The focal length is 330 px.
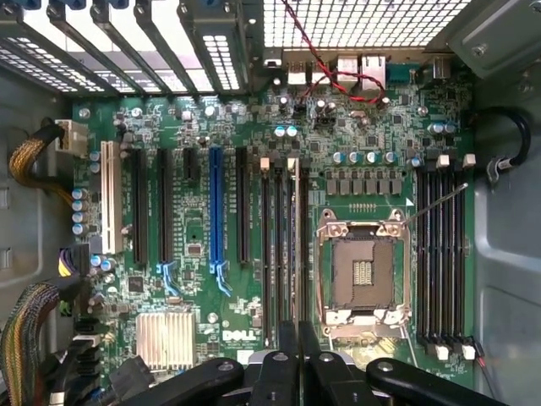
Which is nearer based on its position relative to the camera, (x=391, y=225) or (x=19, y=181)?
(x=19, y=181)

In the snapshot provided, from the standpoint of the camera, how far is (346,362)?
0.103 m

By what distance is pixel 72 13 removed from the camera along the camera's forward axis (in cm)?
15.6

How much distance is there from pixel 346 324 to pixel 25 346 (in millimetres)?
212

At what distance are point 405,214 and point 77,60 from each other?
0.254 meters

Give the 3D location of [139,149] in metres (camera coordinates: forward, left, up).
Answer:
(0.257, 0.101, 0.045)

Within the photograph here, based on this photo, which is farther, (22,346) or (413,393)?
(22,346)

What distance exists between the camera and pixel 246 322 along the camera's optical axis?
0.880ft

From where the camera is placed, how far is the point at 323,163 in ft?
0.874

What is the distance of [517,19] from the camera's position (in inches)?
6.52

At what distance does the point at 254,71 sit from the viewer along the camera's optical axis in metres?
0.257

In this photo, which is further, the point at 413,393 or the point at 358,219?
the point at 358,219

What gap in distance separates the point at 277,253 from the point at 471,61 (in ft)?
0.615

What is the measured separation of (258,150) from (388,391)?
0.674 feet

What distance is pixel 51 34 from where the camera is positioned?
170mm

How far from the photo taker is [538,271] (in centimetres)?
20.8

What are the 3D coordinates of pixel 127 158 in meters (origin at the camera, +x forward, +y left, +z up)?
(0.261, 0.112, 0.038)
